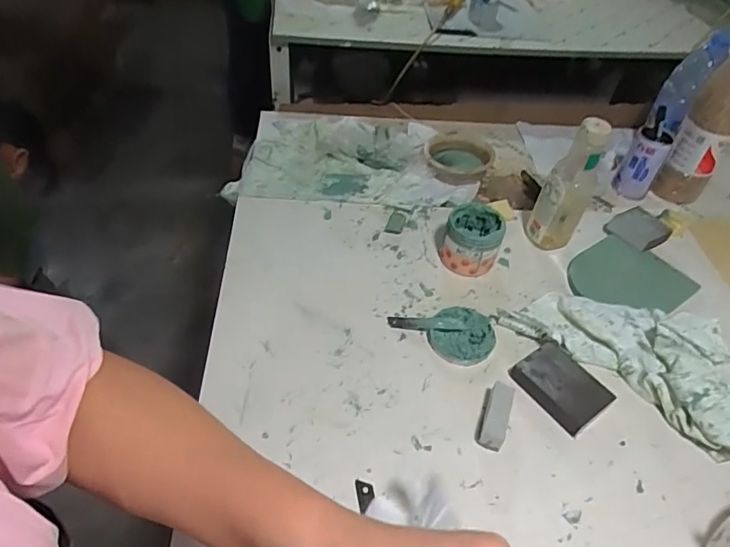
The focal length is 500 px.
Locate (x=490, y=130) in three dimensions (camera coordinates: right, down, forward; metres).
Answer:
(0.252, -0.287, 1.002)

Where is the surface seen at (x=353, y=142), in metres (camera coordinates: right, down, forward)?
(-0.018, -0.222, 0.854)

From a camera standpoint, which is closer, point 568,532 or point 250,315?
point 568,532

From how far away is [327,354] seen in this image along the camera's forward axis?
24.44 inches

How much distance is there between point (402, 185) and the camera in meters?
0.878

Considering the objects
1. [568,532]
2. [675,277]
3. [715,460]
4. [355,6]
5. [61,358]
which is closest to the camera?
[61,358]

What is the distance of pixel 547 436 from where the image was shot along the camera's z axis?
56.2 cm

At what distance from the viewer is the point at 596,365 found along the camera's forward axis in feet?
2.065

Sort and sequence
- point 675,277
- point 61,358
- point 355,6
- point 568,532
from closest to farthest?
1. point 61,358
2. point 568,532
3. point 675,277
4. point 355,6

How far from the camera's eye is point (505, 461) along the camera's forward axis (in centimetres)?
53.9

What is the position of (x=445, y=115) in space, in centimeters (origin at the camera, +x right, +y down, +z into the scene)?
(16.4, -32.0, 101.7)

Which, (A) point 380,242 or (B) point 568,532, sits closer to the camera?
(B) point 568,532

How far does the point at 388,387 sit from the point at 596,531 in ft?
0.837

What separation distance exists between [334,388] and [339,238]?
0.828ft

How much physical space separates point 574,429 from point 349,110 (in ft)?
2.348

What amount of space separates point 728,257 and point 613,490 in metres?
0.490

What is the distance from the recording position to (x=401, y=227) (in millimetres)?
780

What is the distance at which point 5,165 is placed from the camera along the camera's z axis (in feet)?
4.052

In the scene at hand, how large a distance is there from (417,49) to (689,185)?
0.688 meters

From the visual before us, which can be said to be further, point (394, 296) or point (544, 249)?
point (544, 249)

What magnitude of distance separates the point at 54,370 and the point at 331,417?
333 millimetres

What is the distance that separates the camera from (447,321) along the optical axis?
2.115ft

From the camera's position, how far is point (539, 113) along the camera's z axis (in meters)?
1.118
